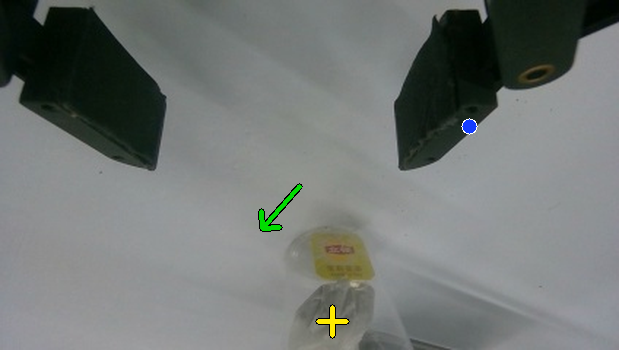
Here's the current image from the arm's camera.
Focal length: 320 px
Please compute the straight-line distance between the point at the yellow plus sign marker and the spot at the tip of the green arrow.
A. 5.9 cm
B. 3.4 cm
A.
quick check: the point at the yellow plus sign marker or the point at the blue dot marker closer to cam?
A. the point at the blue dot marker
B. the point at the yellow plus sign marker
A.
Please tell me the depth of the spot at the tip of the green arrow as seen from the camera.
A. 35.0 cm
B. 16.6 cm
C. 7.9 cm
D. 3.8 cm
B.
